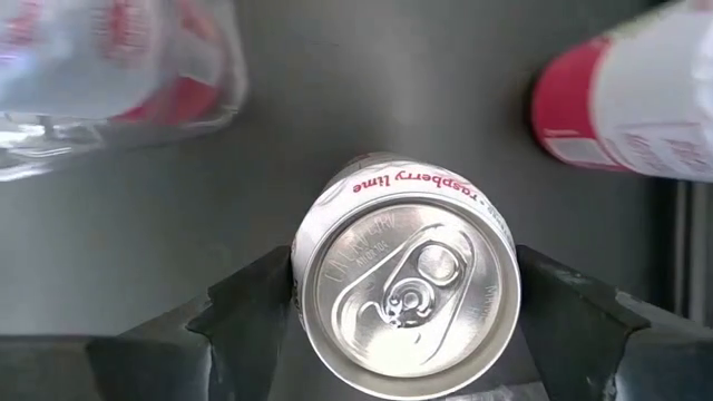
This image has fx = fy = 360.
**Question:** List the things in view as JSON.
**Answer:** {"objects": ["can with a silver top", "red-and-white cylindrical container", "clear plastic item with red and white parts", "dark gripper fingers", "grey surface"]}

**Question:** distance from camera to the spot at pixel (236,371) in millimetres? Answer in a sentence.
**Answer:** Along the camera's viewing axis, the spot at pixel (236,371) is 69 mm out.

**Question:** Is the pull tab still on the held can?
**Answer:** Yes, it is.

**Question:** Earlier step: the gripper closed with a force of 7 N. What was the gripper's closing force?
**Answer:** The gripper closed with a force of 7 N.

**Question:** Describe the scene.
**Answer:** A dark gripper holds a can, seen from above, over a grey surface. A red-and-white cylindrical container lies at the upper right, and a blurry clear plastic item with red and white parts is at the upper left.

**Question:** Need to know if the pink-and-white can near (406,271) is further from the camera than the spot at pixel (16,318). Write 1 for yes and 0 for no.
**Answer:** 0

